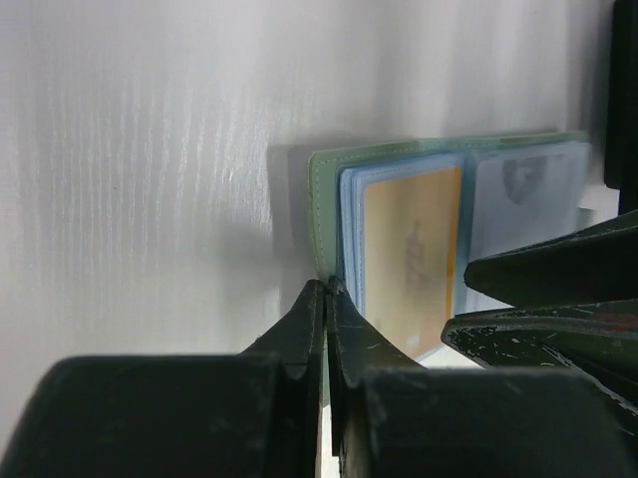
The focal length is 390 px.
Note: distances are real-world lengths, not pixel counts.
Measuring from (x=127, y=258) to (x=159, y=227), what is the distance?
0.015 meters

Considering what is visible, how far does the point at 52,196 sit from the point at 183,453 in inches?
4.47

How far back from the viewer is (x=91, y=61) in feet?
0.358

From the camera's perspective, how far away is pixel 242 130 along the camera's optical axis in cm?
13.3

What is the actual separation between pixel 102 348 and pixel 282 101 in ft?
0.346

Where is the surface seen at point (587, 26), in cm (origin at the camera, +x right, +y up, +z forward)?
(12.9, 10.5, 18.9)

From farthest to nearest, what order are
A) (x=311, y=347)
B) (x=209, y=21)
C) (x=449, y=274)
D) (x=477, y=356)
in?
(x=449, y=274), (x=477, y=356), (x=209, y=21), (x=311, y=347)

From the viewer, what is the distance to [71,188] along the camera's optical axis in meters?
0.116

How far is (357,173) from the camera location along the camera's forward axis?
0.133 m

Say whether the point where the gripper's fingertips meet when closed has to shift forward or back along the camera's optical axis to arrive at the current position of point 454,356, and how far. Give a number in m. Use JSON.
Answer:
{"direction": "forward", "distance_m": 0.061}

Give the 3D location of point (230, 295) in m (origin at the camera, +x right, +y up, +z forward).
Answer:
(-0.035, -0.021, 0.147)

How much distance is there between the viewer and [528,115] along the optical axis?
18.9 cm

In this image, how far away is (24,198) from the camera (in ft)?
0.365

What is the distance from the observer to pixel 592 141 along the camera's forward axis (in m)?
0.215

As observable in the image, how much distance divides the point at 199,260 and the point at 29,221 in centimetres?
5.1

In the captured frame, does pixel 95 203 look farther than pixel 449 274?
No

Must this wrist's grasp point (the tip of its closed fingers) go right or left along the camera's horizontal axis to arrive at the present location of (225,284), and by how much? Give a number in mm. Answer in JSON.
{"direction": "left", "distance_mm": 38}

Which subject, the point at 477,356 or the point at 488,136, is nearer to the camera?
the point at 477,356

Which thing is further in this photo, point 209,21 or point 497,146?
point 497,146

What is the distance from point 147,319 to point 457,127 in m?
0.148

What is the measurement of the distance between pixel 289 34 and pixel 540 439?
5.31 inches

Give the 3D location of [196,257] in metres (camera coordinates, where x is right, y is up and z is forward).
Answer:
(-0.045, -0.006, 0.138)

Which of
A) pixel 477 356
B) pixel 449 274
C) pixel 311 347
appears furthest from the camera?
pixel 449 274

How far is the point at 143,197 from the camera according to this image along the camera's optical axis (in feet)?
0.410

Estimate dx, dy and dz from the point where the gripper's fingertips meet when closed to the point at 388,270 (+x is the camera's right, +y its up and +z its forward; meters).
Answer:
(0.024, 0.007, 0.002)

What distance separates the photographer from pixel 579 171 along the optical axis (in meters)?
0.201

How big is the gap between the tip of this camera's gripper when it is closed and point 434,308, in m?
0.054
